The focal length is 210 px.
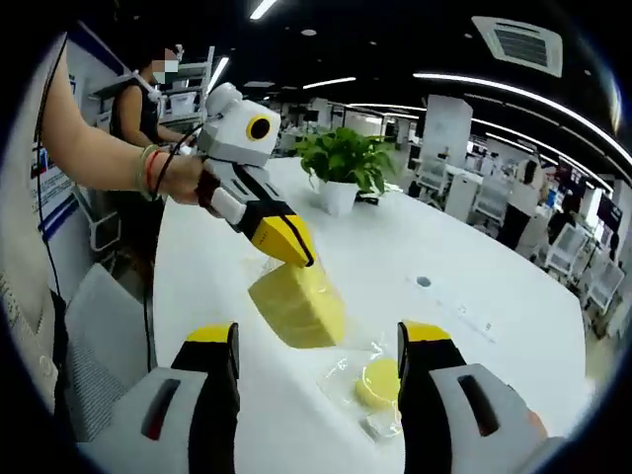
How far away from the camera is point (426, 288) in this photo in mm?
455

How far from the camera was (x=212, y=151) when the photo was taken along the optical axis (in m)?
0.173

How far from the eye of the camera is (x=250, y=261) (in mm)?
521

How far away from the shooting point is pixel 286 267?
0.572ft

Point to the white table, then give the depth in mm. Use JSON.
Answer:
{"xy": [444, 237], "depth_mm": 702}

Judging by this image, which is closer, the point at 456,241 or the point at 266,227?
the point at 266,227

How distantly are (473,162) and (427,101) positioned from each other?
209.0cm

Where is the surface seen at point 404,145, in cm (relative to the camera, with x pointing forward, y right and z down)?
(511.5, 244.1, -247.8)

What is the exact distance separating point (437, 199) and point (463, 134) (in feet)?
9.578

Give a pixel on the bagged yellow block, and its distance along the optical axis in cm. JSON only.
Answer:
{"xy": [298, 304], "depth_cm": 17.5}

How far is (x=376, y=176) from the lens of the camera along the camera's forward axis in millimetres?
732

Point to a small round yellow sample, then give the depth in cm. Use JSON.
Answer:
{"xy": [375, 380], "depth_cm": 23.3}

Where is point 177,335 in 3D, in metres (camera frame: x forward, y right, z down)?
(0.295, -0.264, 0.191)

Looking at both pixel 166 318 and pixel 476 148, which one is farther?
pixel 476 148

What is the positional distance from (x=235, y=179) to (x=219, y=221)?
1.946 ft

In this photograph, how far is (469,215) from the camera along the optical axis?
240.8cm

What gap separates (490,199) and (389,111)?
4.402 metres

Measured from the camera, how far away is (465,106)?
141.73 inches

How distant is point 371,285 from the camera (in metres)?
0.468

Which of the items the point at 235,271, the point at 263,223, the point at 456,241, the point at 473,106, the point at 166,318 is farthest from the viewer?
the point at 473,106

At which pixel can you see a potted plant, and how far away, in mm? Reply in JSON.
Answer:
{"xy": [346, 163], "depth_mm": 677}
